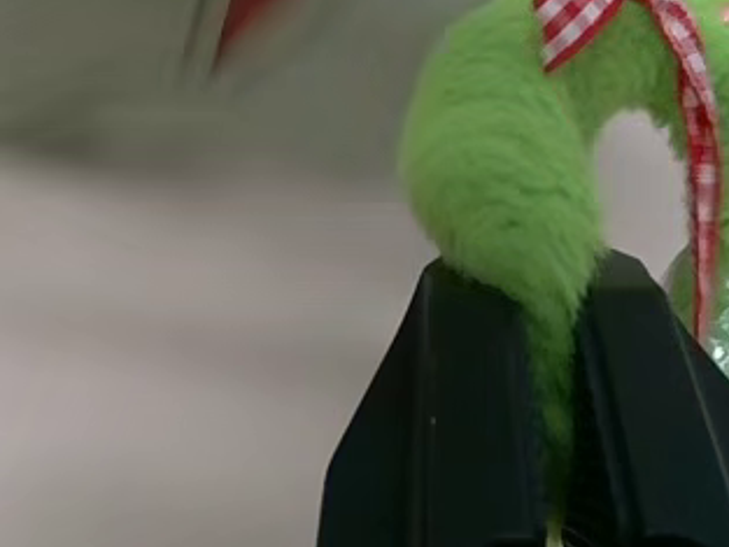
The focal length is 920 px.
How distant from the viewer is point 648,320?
0.07m

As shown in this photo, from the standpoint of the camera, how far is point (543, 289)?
0.255 ft

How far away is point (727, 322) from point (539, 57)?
3.6cm

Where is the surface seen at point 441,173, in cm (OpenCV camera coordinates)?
(0.7, -0.9, 8.6)

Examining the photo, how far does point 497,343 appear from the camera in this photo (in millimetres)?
73

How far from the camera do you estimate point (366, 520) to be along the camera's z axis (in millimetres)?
66

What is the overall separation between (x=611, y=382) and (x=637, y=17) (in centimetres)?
4.5

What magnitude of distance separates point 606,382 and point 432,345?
0.01 meters

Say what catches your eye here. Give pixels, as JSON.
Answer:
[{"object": "green plush keychain", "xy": [678, 168]}]

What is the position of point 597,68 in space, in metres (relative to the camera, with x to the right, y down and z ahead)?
(0.025, -0.022, 0.094)

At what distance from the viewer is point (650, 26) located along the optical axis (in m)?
0.10

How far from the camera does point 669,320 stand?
75 mm

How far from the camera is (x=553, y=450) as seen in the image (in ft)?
0.25

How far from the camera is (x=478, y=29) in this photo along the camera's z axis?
3.70 inches
